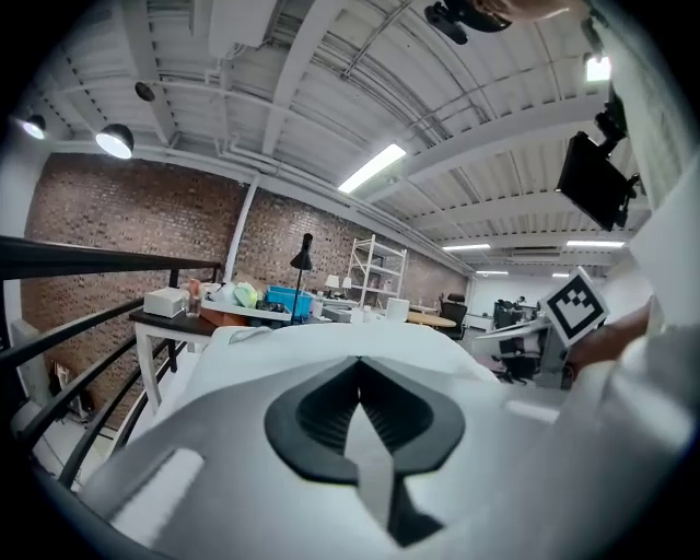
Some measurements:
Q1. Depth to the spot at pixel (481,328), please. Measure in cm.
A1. Depth: 434.0 cm.

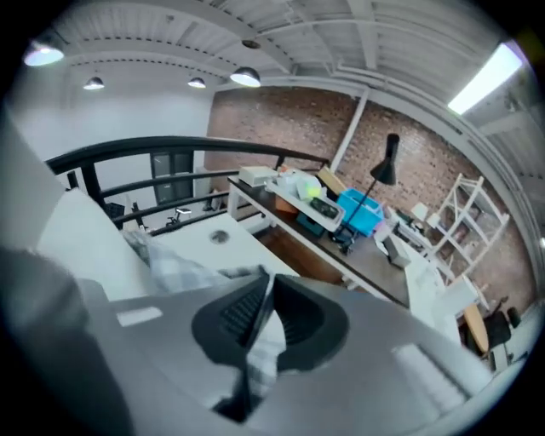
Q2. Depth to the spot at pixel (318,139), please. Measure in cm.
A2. Depth: 241.1 cm.

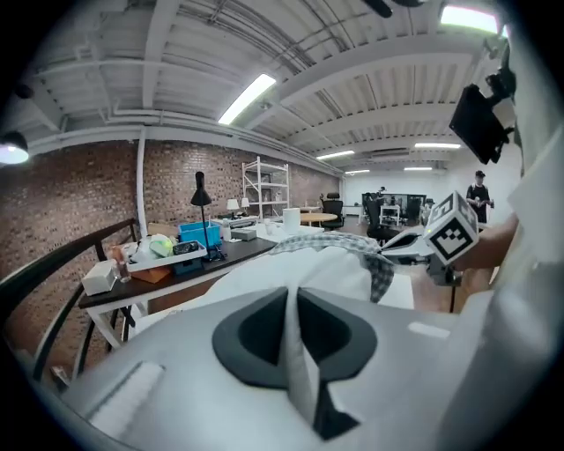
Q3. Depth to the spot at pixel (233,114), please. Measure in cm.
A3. Depth: 156.6 cm.

